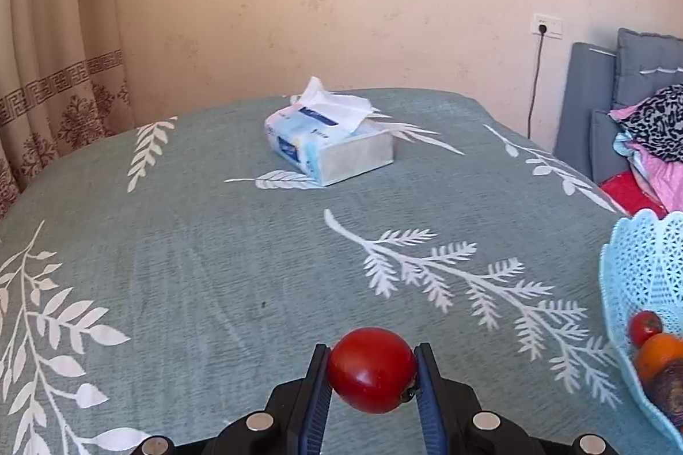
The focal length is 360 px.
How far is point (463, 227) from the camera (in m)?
0.30
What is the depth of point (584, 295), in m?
0.24
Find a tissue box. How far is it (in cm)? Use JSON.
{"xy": [329, 152], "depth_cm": 31.7}
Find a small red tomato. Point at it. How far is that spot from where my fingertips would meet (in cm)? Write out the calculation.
Where the fingertips would meet: at (371, 356), depth ≈ 13.1 cm
Small red tomato: at (371, 366), depth ≈ 10.5 cm
Ahead = object depth − fingertip depth = 10.5 − 13.1 = -2.6 cm
Right of the fingertips ≈ 0.0 cm
Down from the fingertips ≈ -0.4 cm
Total distance = √(ahead² + right² + down²) = √((-2.6)² + 0.0² + (-0.4)²) = 2.6 cm
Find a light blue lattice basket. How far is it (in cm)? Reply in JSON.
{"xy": [671, 266], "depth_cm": 22.1}
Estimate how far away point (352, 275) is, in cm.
25.1
